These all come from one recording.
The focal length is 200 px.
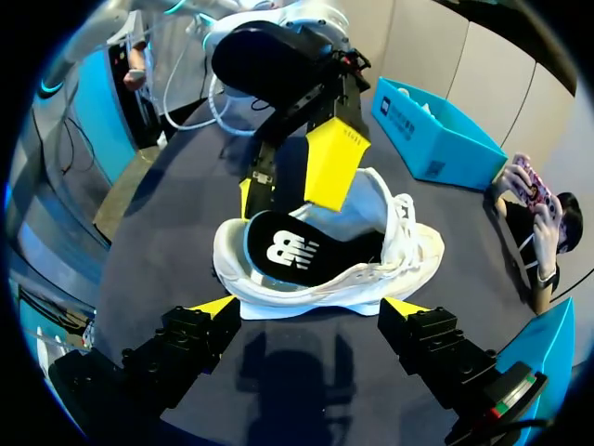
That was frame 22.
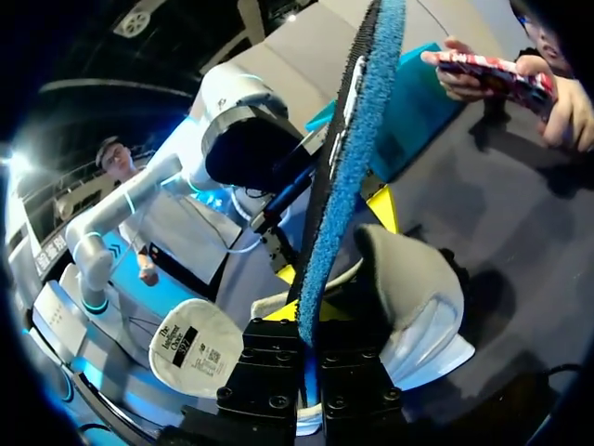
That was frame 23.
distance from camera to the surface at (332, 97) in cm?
168.5
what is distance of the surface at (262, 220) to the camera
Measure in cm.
20.3
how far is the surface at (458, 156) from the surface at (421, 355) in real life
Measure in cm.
26.5
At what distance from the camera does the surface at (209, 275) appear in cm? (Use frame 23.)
90.3
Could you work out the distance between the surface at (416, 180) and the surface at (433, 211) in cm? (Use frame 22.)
8.6
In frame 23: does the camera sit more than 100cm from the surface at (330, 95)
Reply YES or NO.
YES
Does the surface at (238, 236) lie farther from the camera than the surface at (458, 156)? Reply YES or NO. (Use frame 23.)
YES
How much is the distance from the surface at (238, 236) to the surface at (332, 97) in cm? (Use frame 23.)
166.7
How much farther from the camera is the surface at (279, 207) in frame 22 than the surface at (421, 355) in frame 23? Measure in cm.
23.6
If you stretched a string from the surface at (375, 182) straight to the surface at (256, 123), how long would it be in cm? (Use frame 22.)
47.1
